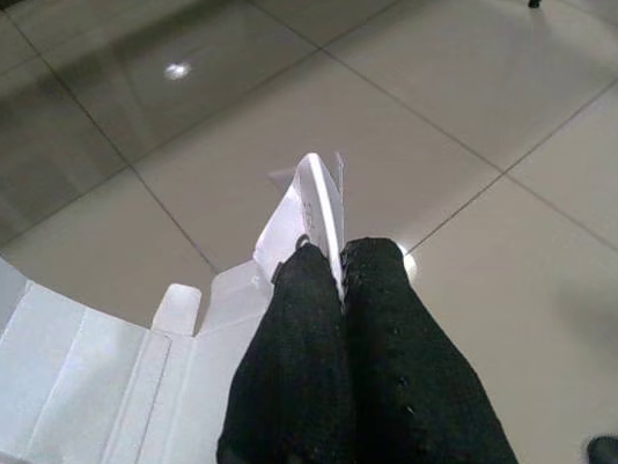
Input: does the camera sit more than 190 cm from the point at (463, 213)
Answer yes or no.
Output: No
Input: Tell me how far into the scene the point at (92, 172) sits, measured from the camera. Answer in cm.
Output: 99.0 cm
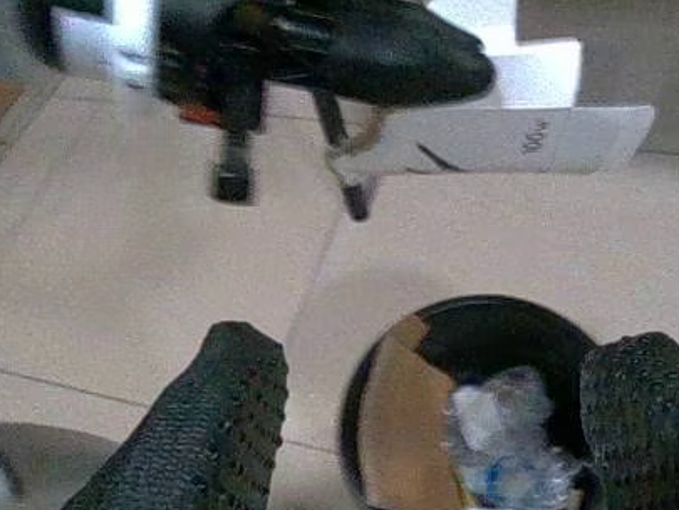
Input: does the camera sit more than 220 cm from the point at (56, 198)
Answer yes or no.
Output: No
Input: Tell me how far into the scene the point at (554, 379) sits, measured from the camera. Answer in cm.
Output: 65.6 cm
